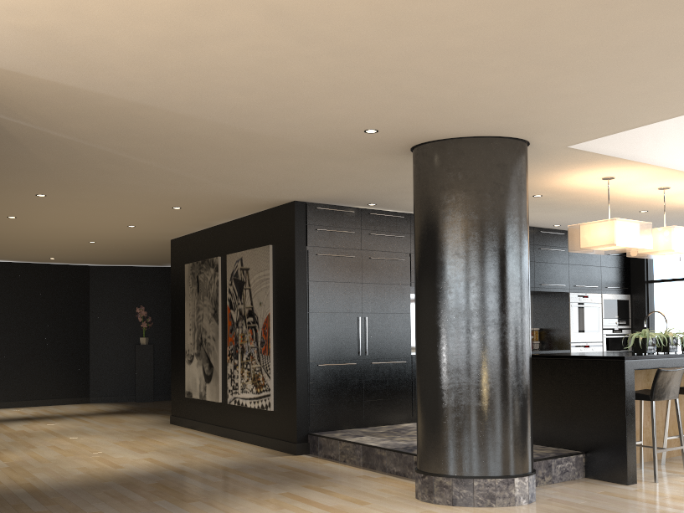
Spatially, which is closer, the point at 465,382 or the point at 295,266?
the point at 465,382

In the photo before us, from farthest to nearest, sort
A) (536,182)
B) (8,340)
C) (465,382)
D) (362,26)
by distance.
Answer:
(8,340) → (536,182) → (465,382) → (362,26)

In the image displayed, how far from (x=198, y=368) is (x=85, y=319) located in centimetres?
567

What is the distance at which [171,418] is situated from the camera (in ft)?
35.6

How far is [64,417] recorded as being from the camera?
12.1 m

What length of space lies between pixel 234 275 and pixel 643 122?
5400 mm

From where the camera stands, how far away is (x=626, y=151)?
20.6ft

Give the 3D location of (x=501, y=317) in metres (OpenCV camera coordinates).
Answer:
(1.18, 0.45, 5.40)

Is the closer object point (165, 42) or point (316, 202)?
point (165, 42)

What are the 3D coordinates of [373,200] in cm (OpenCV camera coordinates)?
(35, -60, 809)

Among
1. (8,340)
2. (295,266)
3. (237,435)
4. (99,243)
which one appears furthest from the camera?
(8,340)

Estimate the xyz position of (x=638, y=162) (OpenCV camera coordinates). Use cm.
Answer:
(257, -81, 639)

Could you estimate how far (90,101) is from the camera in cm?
473

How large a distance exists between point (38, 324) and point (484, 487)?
11.3m

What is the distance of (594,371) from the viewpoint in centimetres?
626

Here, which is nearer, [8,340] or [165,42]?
[165,42]

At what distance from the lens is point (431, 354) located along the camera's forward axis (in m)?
5.52

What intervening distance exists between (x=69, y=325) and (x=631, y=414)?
11.5m

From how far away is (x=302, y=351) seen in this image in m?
7.92

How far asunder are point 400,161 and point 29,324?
408 inches

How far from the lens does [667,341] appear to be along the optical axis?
6835 mm

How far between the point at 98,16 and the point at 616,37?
249 cm

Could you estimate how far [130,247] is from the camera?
1206cm
